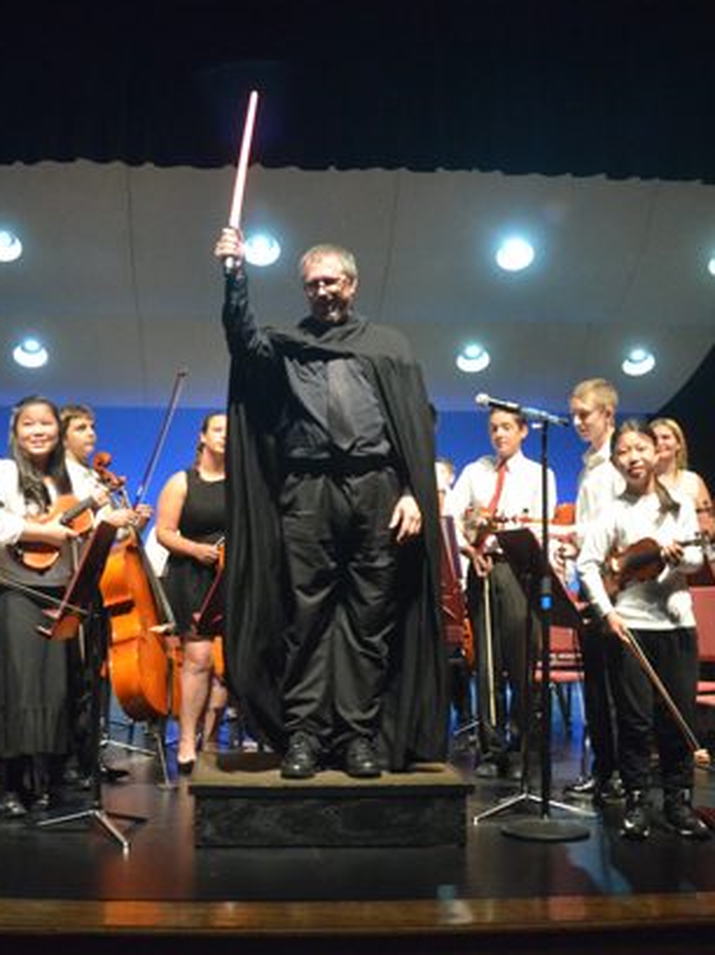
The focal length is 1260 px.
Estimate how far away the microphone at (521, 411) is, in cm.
403.5
